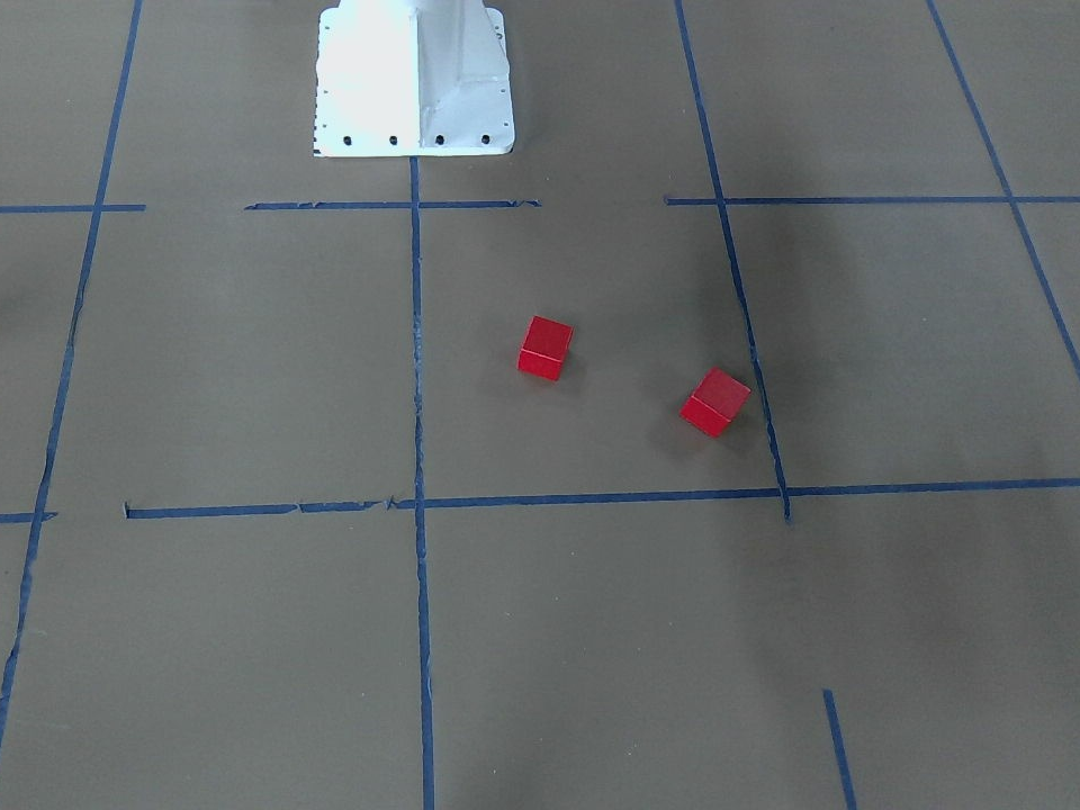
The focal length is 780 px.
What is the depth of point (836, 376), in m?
0.923
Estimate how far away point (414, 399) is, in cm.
88.3
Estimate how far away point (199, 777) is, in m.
0.722
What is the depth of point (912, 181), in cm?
105.5
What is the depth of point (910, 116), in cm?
110.3
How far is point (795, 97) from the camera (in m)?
1.110
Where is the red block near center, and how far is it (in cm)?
(545, 349), 86.2 cm
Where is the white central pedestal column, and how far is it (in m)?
(394, 77), 1.002 m
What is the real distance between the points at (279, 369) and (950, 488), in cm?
77.0
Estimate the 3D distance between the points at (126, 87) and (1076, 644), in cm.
131.8
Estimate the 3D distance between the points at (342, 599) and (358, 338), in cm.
30.6
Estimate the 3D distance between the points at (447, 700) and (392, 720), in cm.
5.6
